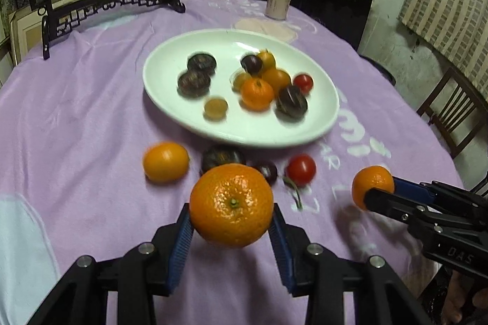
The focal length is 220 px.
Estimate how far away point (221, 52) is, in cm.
32.2
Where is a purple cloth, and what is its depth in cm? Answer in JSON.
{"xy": [66, 128], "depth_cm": 20.2}
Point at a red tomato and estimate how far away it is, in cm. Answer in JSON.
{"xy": [300, 168], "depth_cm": 18.7}
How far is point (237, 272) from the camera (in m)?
0.144
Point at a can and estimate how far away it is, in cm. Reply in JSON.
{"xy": [277, 2], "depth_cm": 48.2}
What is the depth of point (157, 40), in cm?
34.9
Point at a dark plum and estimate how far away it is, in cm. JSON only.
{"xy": [222, 157], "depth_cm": 18.6}
